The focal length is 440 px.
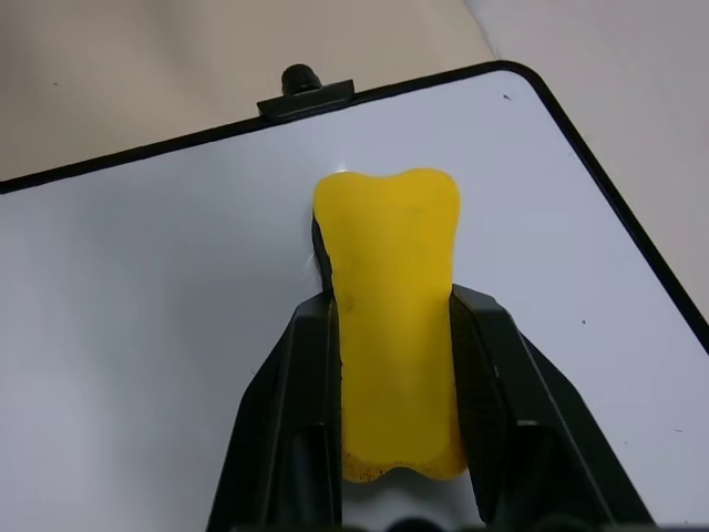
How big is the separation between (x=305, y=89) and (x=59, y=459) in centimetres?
11.7

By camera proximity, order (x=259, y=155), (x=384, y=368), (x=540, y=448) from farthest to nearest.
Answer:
(x=259, y=155)
(x=384, y=368)
(x=540, y=448)

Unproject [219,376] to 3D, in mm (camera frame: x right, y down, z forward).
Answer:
(-30, 25, 100)

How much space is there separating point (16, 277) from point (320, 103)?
3.68 inches

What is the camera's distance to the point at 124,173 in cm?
12.0

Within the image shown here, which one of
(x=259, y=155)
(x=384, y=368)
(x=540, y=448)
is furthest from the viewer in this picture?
(x=259, y=155)

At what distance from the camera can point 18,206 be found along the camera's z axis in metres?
0.12

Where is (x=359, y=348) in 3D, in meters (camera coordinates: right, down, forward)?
(0.002, 0.017, 0.091)

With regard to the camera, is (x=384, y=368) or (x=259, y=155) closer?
(x=384, y=368)

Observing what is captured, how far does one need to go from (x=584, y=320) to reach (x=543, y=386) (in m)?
0.05

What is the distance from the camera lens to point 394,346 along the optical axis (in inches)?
3.57

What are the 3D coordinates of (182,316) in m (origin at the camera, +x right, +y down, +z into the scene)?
(-0.040, 0.012, 0.105)

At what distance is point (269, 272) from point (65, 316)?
0.05 m

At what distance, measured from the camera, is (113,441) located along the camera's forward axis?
94 millimetres

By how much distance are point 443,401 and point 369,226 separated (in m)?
0.04

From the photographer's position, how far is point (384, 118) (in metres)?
0.13

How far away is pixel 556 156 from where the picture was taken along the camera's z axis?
0.411 feet

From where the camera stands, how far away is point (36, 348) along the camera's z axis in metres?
0.10

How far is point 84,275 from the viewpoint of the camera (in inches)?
4.26

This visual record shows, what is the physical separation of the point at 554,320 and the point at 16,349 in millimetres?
129

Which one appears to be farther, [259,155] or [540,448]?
[259,155]

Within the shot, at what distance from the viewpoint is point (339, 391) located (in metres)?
0.07

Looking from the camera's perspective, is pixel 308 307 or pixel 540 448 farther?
pixel 308 307
